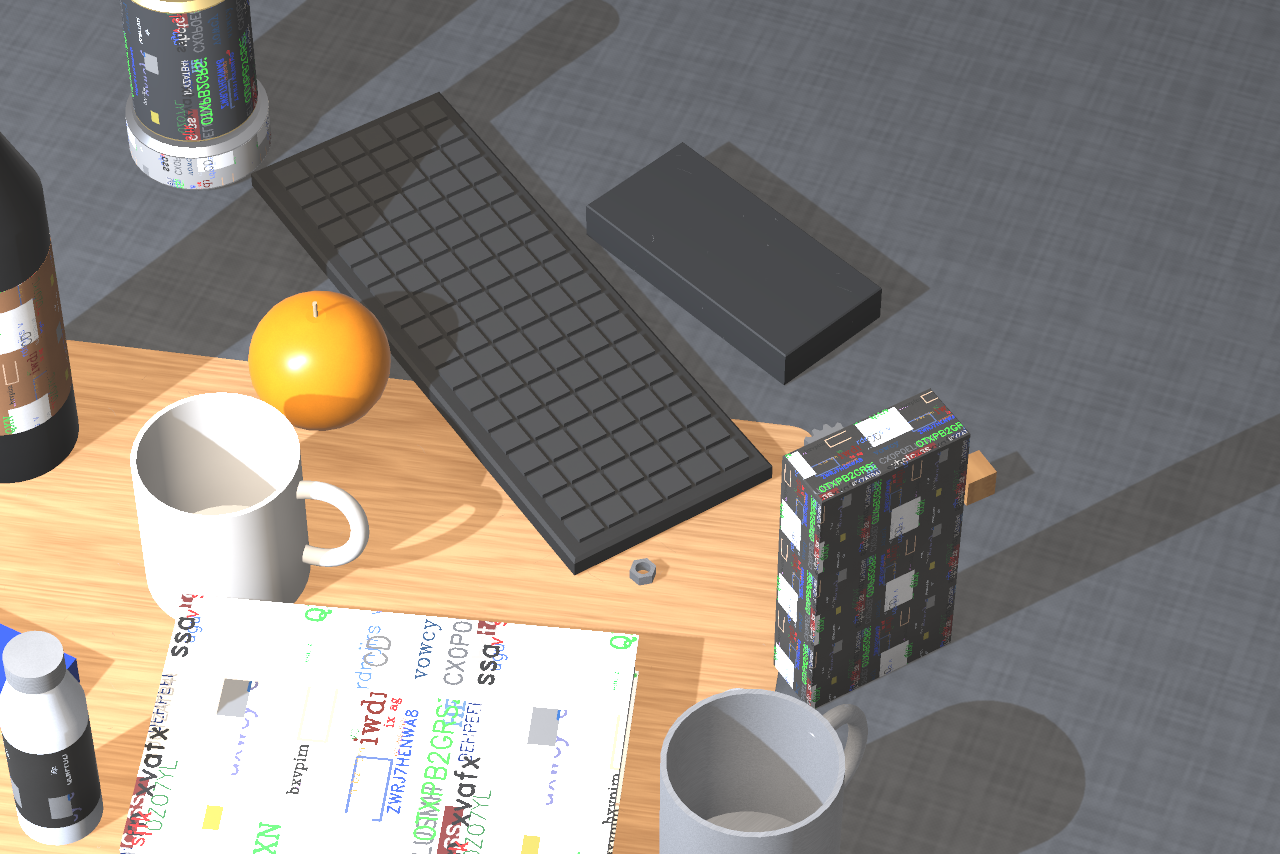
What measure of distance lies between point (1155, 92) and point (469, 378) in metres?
0.482

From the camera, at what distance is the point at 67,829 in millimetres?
2052

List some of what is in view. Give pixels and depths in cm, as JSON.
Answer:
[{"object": "cube", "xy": [979, 478], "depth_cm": 220.4}, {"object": "nut", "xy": [642, 566], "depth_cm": 218.2}]

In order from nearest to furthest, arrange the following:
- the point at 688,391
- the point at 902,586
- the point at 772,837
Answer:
the point at 772,837
the point at 902,586
the point at 688,391

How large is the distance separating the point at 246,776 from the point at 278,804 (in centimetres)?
2.5

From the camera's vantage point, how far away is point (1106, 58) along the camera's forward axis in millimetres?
2457

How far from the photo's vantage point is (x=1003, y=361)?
2.288 m

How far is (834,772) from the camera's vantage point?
199.2 centimetres

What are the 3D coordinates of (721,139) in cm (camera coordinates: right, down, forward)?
(4.9, -17.3, 240.9)

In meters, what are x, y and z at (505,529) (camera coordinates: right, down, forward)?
(-0.074, 0.056, 2.203)

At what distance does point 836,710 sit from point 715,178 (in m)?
0.452

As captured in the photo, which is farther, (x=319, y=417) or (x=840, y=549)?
(x=319, y=417)

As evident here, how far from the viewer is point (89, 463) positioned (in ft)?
7.331

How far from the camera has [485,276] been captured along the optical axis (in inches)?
90.87

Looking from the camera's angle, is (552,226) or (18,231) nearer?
(18,231)

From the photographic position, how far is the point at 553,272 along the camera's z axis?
2310mm

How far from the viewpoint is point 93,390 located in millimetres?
2271

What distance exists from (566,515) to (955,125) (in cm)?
39.8
